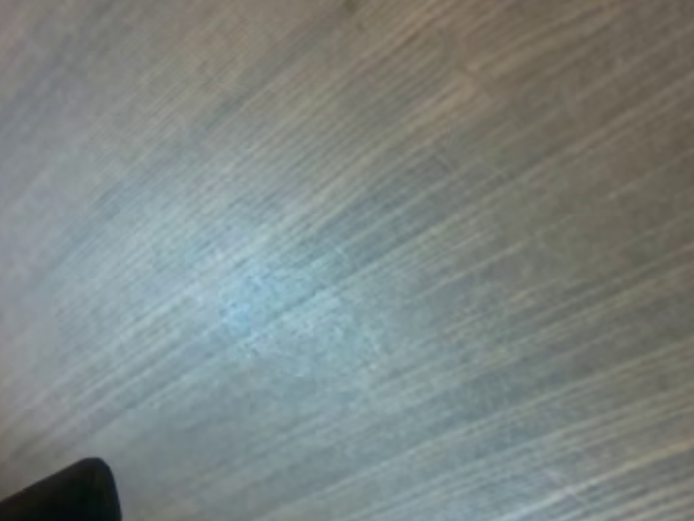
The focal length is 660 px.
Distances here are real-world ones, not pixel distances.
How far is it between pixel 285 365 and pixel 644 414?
0.127m

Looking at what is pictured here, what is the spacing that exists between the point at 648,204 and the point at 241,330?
153 mm

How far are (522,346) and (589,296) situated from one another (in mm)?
28

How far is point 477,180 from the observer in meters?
0.203

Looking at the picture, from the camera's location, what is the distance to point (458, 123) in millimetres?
202

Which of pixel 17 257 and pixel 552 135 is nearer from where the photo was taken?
pixel 552 135

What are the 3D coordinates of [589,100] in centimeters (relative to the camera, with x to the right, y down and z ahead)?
(7.0, -4.6, 18.3)

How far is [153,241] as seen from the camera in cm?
26.9

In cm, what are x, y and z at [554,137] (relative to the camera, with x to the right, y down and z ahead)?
(6.2, -3.7, 18.9)

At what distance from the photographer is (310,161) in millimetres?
230

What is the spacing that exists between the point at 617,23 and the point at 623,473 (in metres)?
0.136

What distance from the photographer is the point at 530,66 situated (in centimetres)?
18.9

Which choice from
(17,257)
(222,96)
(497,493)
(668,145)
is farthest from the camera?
(17,257)

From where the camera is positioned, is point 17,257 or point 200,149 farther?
point 17,257

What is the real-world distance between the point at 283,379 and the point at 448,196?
0.096 m

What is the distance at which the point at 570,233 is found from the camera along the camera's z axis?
19.2cm

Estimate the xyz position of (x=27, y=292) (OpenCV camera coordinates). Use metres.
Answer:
(-0.137, 0.013, 0.307)

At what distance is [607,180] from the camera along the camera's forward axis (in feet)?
0.605

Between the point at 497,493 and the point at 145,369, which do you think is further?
the point at 145,369

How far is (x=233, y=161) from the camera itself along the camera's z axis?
0.802 ft

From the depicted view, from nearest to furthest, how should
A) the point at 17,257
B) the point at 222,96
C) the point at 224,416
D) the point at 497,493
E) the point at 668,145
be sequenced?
the point at 668,145 < the point at 497,493 < the point at 222,96 < the point at 224,416 < the point at 17,257

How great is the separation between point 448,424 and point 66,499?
156 mm

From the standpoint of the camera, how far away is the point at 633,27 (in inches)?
6.83
